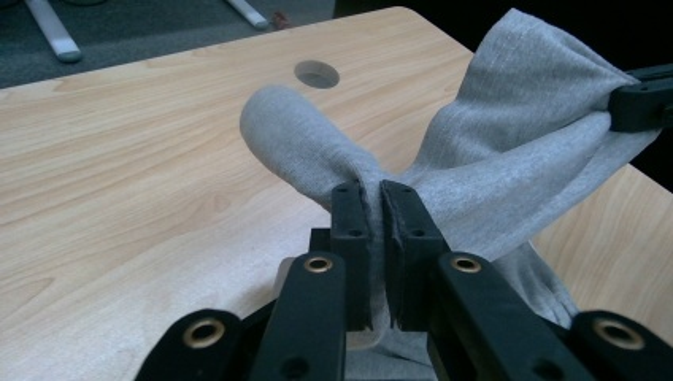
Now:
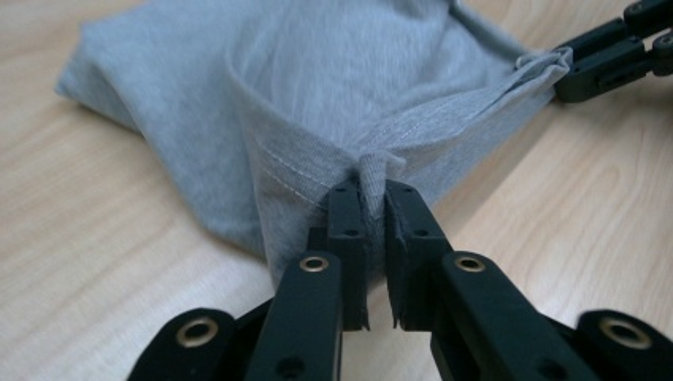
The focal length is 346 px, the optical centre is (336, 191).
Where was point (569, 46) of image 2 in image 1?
moved
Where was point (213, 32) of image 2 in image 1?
hidden
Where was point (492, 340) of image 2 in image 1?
on the gripper
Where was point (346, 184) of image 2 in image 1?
moved
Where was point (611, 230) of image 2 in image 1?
out of view
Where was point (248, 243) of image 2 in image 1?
out of view
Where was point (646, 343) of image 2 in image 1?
on the gripper
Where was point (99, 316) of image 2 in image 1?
out of view
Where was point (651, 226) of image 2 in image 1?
out of view
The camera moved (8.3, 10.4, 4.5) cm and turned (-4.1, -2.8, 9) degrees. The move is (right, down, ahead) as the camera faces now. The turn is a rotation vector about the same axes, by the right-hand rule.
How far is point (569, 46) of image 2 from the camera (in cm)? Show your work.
In image 1: it moved, so can't triangulate
Estimated depth ≈ 19.5 cm
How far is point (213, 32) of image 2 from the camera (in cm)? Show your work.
In image 1: hidden, so can't triangulate
Estimated depth ≈ 16.2 cm
